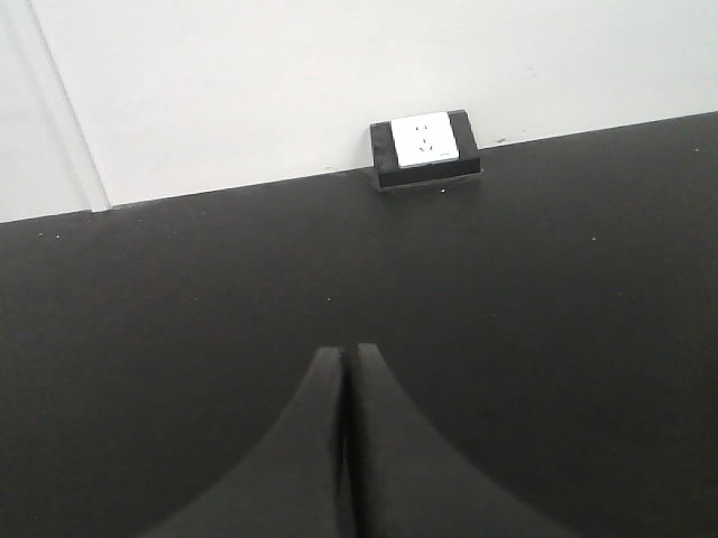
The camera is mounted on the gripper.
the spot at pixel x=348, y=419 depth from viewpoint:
101 millimeters.
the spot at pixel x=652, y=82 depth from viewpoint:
825 millimeters.
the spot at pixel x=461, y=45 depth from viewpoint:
781 millimeters.
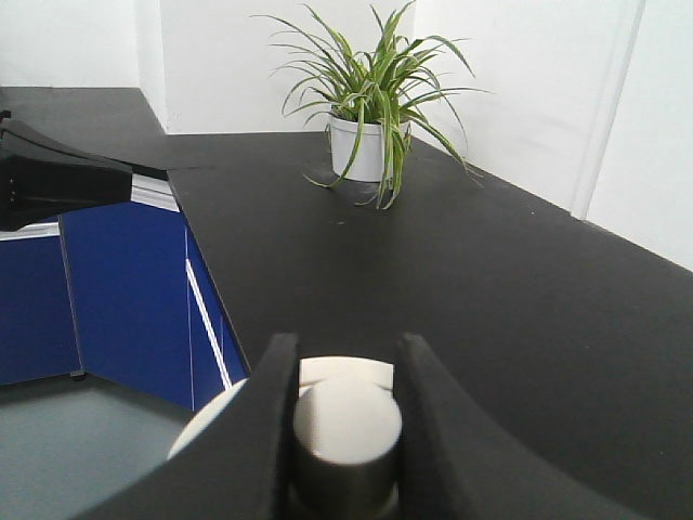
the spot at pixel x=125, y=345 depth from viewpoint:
1475 millimeters.
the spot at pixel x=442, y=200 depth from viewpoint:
1099 millimeters.
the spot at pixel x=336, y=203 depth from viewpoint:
1035 millimeters.
